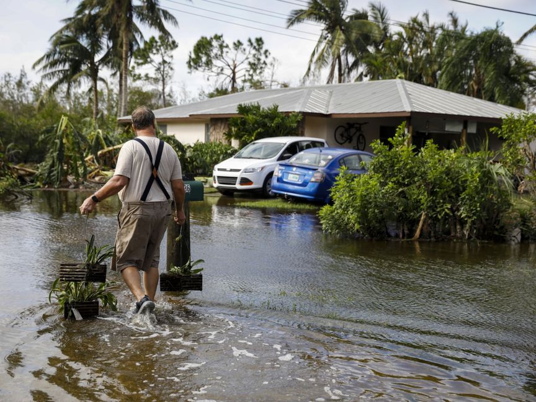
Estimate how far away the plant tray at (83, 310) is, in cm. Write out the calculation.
Opposite edges: (63, 311), (99, 309)
True size ≈ 32.6 cm
Apparent size = √((99 - 63)² + (311 - 309)²) = 36 px
Focal length ≈ 580 px
Depth = focal length · true size / apparent size = 580 · 32.6 / 36 = 525.2 cm
